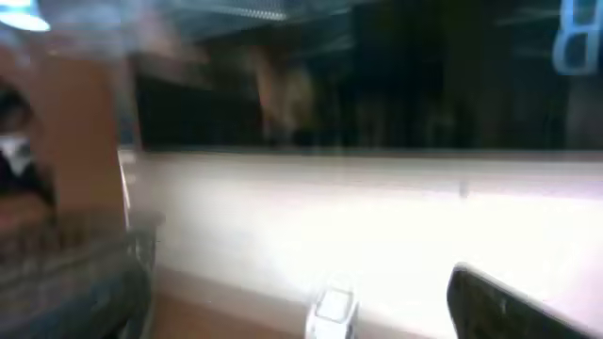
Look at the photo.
the surface at (x=585, y=43) z-depth (cm): 49.0
further back: the surface at (x=55, y=232) or the surface at (x=177, y=158): surface at (x=177, y=158)
depth reading for the surface at (x=252, y=173) (cm): 81.9
the surface at (x=150, y=48) range from camera (cm): 91.6
lens-to-surface at (x=348, y=154) distance (cm): 69.5
